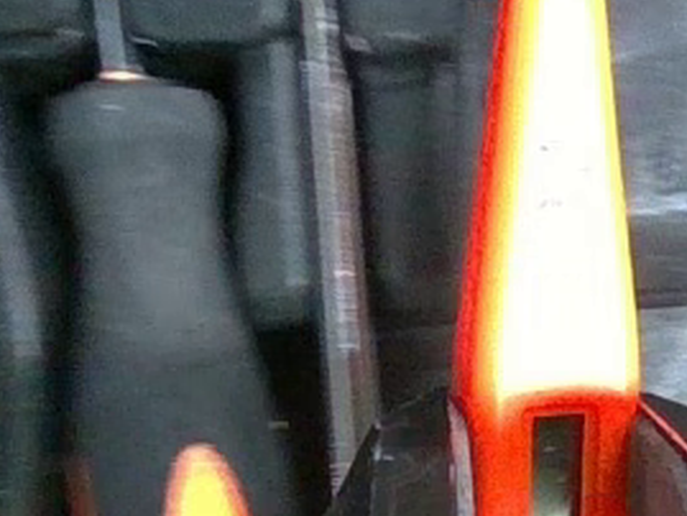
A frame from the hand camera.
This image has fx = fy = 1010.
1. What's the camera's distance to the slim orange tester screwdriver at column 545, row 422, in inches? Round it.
It's about 3 inches away.
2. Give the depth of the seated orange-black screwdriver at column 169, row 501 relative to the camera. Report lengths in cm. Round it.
The seated orange-black screwdriver at column 169, row 501 sits about 11 centimeters away.
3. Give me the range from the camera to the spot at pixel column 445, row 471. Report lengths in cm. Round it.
Approximately 8 centimeters.
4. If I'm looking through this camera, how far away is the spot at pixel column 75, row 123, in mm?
The depth is 112 millimeters.
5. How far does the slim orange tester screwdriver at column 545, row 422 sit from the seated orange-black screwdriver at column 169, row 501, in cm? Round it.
I'd say 4 centimeters.
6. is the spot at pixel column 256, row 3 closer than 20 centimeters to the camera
Yes.
